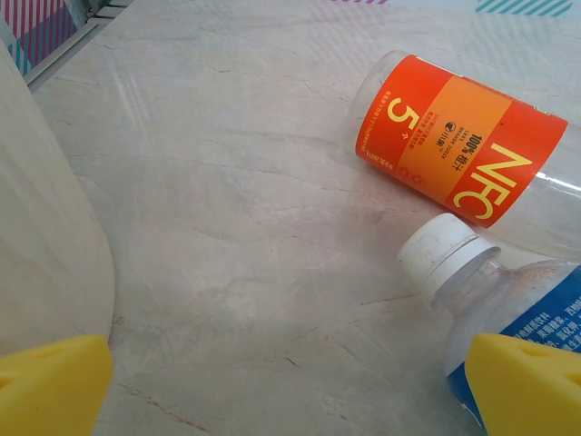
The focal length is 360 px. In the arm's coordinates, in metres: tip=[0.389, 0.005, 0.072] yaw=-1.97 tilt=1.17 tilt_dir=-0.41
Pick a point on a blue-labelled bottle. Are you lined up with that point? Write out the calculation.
Blue-labelled bottle: at (530, 304)
Going straight down, the gripper lands at: (284, 406)
Offset right in the image ≈ 0.068 m
Offset up in the image ≈ 0.013 m
Image right, in the arm's axes = (cos(yaw), sin(yaw)) = (cos(-1.97), sin(-1.97)) = (-0.389, -0.921)
Image up, in the arm's axes = (-sin(yaw), cos(yaw)) = (0.921, -0.389)
Move = offset right × image right + offset up × image up = 0.068 × (-0.389, -0.921) + 0.013 × (0.921, -0.389) = (-0.014, -0.068) m
Target = tip + move = (0.389, 0.005) + (-0.014, -0.068) = (0.375, -0.063) m
Distance to move = √((-0.014)² + (-0.068)²) = 0.069 m
Lined up (within 0.02 m)? 0.069 ≥ 0.02, so no
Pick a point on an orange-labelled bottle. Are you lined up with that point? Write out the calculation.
Orange-labelled bottle: at (463, 146)
Going straight down, the gripper lands at: (284, 406)
Offset right in the image ≈ 0.076 m
Offset up in the image ≈ 0.090 m
Image right, in the arm's axes = (cos(yaw), sin(yaw)) = (cos(-1.97), sin(-1.97)) = (-0.389, -0.921)
Image up, in the arm's axes = (-sin(yaw), cos(yaw)) = (0.921, -0.389)
Move = offset right × image right + offset up × image up = 0.076 × (-0.389, -0.921) + 0.090 × (0.921, -0.389) = (0.053, -0.105) m
Target = tip + move = (0.389, 0.005) + (0.053, -0.105) = (0.442, -0.100) m
Distance to move = √(0.053² + (-0.105)²) = 0.118 m
Lined up (within 0.02 m)? 0.118 ≥ 0.02, so no
